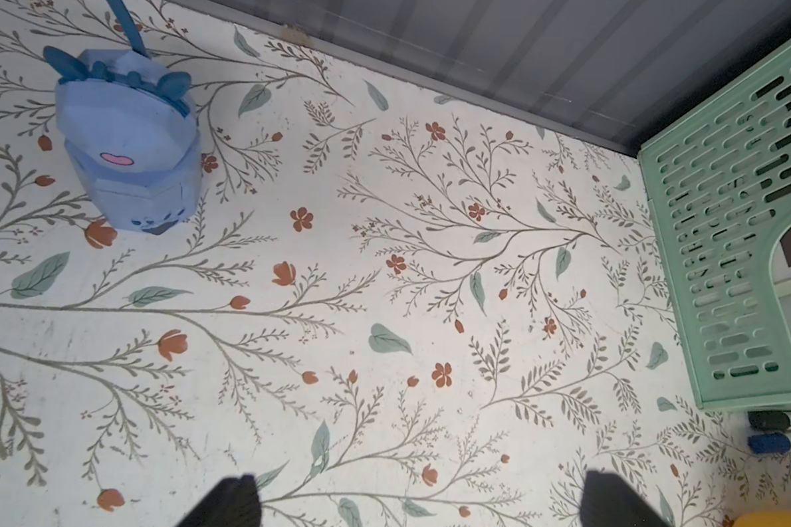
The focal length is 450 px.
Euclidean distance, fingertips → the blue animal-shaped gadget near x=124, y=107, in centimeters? 18.9
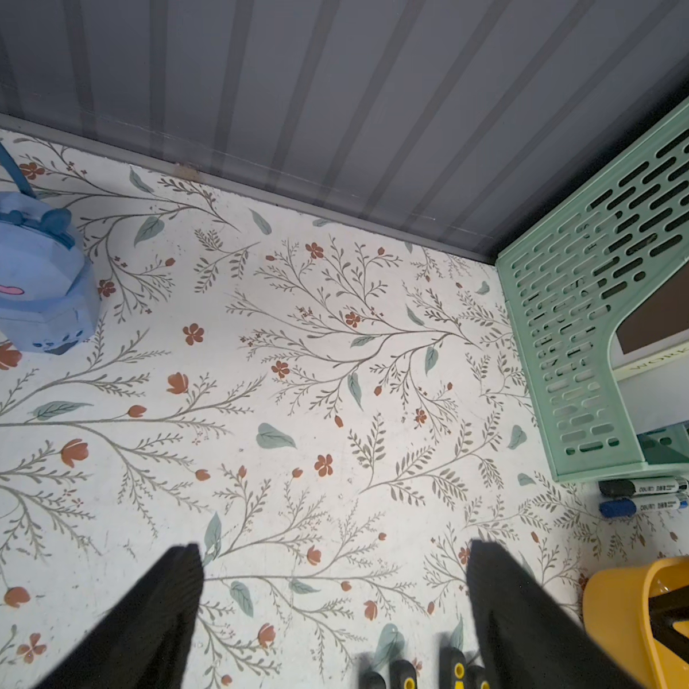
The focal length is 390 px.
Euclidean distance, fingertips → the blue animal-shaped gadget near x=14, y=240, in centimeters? 20.0
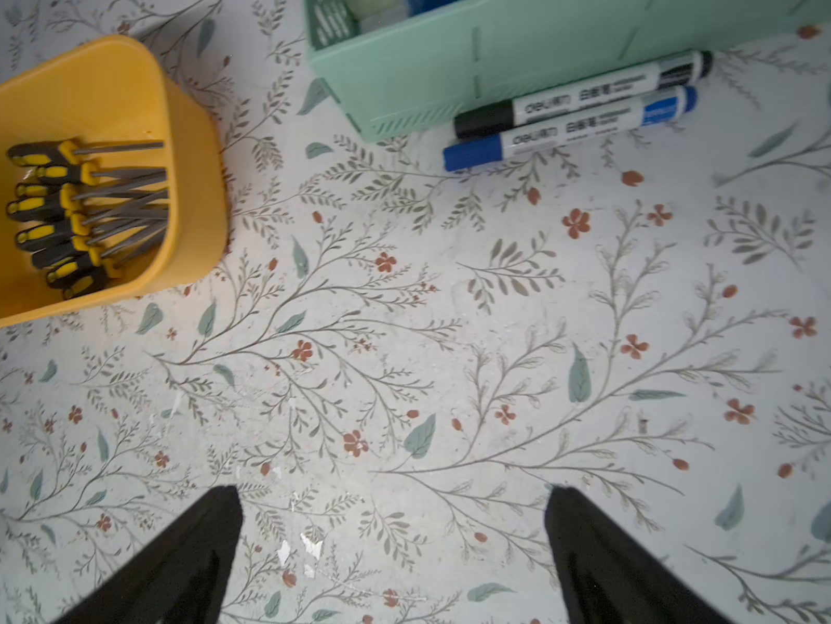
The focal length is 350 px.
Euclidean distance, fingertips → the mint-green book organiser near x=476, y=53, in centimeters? 20.1
